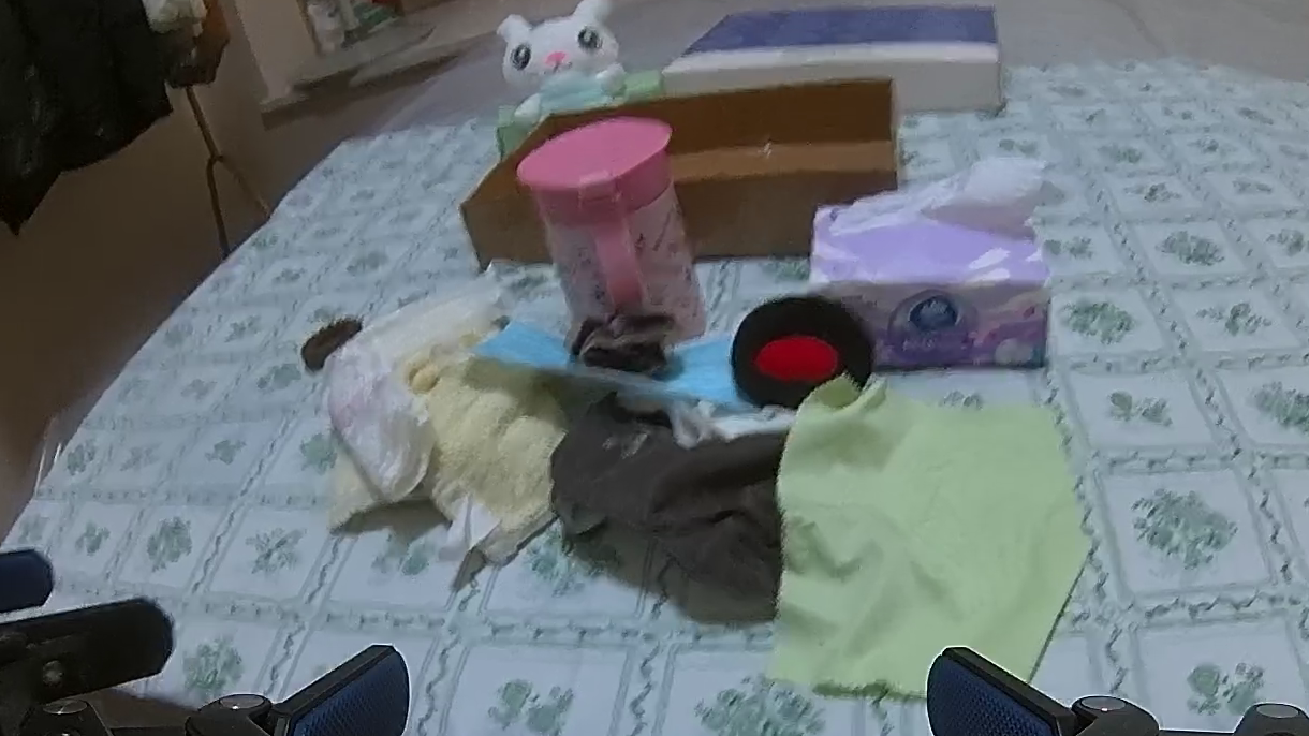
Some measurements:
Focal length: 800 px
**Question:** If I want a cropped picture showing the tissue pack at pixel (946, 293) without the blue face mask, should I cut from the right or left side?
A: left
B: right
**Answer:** A

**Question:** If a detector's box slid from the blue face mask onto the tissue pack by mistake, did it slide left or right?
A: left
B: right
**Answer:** B

